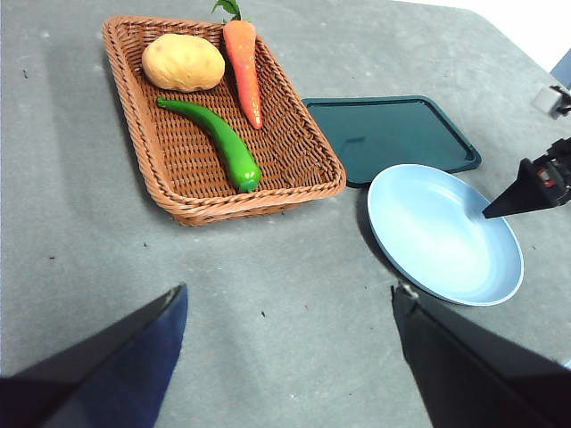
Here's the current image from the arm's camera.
How much distance separates the camera from the wicker basket seen at (302, 152)? Roughly is fine. Use a full sentence.
Answer: The z-distance from the camera to the wicker basket seen at (302, 152) is 0.45 m.
To get the tool pointing straight at the carrot seen at (244, 61), which way do I go and by how much? Roughly is fine. Use a full sentence.
Answer: To aim the arm at the carrot seen at (244, 61), jog it 0.06 m to the left and 0.07 m up.
How far does the pepper seen at (219, 137) sit to either side of the jaws? Roughly is fine. Use a full sentence.
Answer: The lateral move that lines the hand up with the pepper seen at (219, 137) is 0.08 m to the left.
gripper to the potato seen at (182, 61) move?? left right up down fwd back
Roughly is fine. Use a full sentence.
Answer: Your fingertips get to the potato seen at (182, 61) if you move the hand 0.12 m to the left, 0.07 m up and 0.37 m forward.
With 0.13 m more along my pointing direction, would I still be short of the pepper seen at (219, 137)? True or false?
Answer: True
